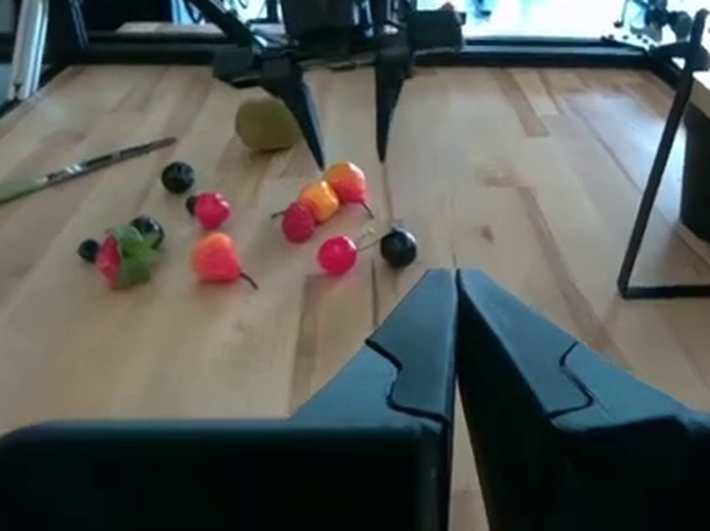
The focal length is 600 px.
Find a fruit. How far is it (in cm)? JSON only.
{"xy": [216, 254], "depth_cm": 36.7}
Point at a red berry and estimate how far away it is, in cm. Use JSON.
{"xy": [296, 218], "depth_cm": 41.4}
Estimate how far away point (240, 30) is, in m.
0.724
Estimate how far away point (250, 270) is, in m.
0.387
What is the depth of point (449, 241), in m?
0.423
